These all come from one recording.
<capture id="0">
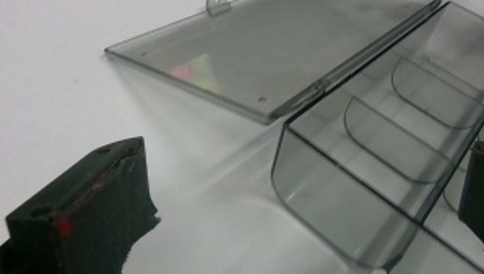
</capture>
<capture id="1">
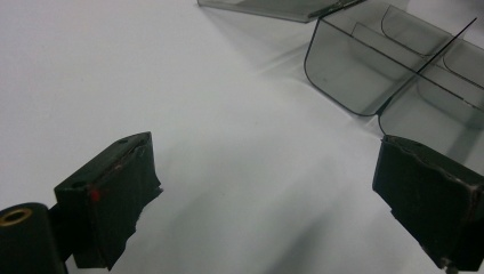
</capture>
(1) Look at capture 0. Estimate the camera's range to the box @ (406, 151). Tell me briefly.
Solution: Maybe 7.3 inches.
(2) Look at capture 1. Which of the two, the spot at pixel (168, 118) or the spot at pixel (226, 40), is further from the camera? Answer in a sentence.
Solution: The more distant is the spot at pixel (226, 40).
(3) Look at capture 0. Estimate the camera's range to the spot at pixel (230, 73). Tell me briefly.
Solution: 8.4 inches or so.
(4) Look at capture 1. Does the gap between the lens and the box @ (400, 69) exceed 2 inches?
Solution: Yes
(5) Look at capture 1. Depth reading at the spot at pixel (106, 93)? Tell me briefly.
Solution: Maybe 5.9 inches.
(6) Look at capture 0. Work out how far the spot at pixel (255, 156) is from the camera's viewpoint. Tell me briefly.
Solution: 6.9 inches.
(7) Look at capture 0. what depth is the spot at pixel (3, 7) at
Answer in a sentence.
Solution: Its depth is about 9.0 inches.
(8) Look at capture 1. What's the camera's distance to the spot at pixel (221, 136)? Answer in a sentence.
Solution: The camera is 5.6 inches from the spot at pixel (221, 136).
